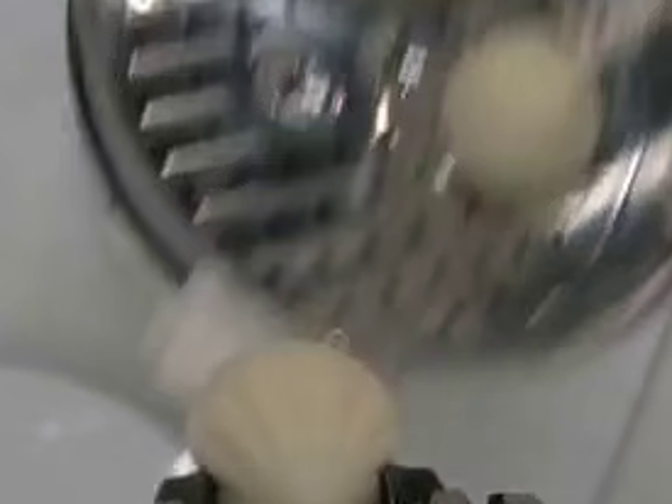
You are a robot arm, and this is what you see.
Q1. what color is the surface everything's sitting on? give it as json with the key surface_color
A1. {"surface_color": "light grey"}

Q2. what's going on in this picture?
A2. it's a blurry close-up of pale yellow, rounded things in front of a shiny round metal container with slots, on a light grey surface.

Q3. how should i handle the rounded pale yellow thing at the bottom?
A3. hold it gently, since it could be soft and squash easily.

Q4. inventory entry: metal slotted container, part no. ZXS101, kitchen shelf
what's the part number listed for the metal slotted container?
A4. the part number is ZXS101.

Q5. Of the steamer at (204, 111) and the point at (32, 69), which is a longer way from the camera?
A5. The more distant is the point at (32, 69).

